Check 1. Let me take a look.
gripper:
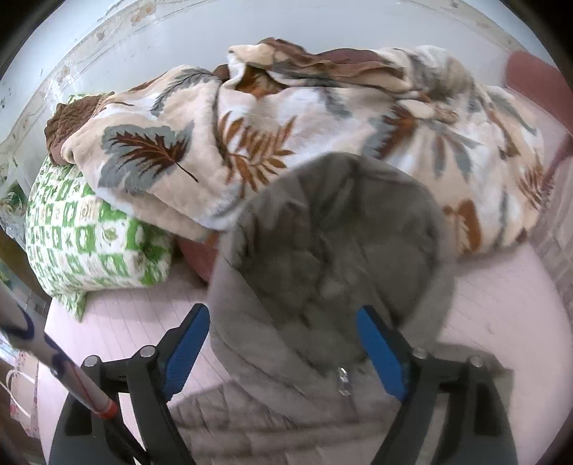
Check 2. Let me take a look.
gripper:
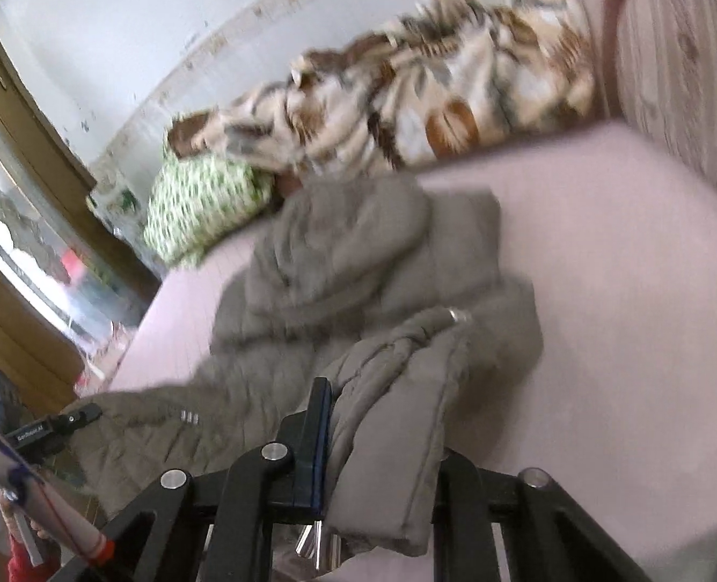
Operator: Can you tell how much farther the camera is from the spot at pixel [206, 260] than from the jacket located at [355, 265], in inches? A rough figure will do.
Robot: That's about 20 inches.
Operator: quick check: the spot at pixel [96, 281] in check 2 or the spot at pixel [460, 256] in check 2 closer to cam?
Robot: It's the spot at pixel [460, 256] in check 2.
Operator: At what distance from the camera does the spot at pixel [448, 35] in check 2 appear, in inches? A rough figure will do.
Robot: Looks like 23 inches.
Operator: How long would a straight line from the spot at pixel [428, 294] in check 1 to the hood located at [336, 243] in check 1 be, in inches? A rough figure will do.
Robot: The distance is about 4 inches.
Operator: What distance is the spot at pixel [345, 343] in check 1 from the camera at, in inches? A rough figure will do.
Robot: That's 10 inches.
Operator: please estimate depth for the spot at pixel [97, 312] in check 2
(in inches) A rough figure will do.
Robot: Around 40 inches.
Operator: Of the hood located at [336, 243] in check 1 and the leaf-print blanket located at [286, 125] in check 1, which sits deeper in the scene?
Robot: The leaf-print blanket.
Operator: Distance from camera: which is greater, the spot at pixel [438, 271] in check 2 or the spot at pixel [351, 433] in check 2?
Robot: The spot at pixel [438, 271] in check 2 is further.
